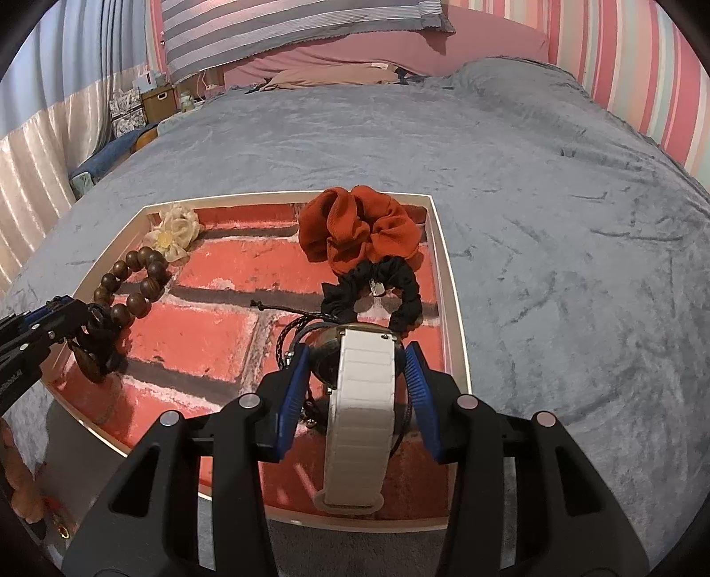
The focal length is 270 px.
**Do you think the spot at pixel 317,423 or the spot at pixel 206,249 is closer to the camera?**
spot at pixel 317,423

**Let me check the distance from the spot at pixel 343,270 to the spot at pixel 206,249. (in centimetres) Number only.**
14.5

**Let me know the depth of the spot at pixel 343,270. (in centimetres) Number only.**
19.9

